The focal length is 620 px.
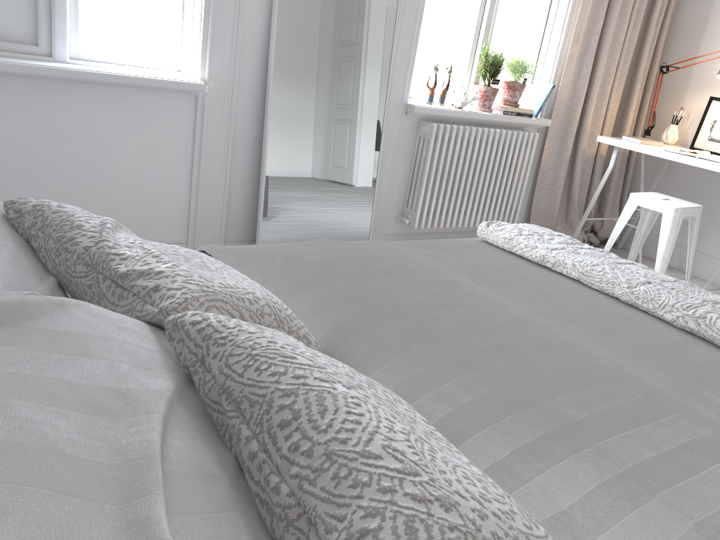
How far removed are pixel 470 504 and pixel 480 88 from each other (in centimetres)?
332

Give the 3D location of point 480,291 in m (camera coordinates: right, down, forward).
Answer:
(0.27, 0.05, 1.40)

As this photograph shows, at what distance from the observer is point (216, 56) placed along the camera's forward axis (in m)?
2.73

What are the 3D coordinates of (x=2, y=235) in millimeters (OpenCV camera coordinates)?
(-586, -54, 1023)

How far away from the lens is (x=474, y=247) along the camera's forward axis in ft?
6.40

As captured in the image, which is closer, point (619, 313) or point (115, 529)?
point (115, 529)

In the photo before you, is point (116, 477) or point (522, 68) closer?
point (116, 477)

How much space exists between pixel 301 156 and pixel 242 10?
702mm

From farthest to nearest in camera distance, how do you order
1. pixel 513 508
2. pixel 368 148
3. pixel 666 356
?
pixel 368 148, pixel 666 356, pixel 513 508

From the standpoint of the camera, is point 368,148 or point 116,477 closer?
point 116,477

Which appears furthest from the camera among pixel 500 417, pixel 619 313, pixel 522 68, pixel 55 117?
pixel 522 68

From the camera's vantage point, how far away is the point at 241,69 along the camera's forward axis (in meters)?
2.82

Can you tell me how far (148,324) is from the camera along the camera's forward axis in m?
0.83

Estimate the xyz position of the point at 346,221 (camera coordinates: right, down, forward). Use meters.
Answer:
(-0.07, -0.25, 3.29)

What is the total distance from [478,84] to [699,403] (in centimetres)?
284

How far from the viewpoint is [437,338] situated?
110cm

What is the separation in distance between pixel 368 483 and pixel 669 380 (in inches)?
36.8

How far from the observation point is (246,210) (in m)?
3.09

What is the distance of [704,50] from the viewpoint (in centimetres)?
395

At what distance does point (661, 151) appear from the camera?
3519mm

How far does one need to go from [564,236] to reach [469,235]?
76.8 inches

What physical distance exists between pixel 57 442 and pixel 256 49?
8.40ft

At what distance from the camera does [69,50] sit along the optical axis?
2503 millimetres
